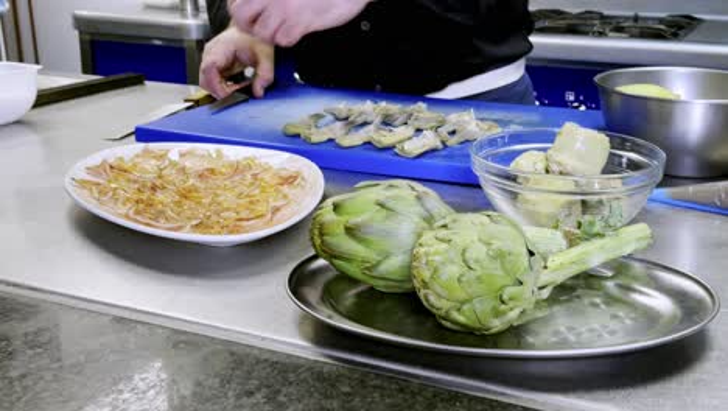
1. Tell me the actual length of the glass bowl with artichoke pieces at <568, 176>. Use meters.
0.17
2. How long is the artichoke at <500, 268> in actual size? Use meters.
0.18
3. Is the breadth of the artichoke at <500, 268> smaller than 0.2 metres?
yes
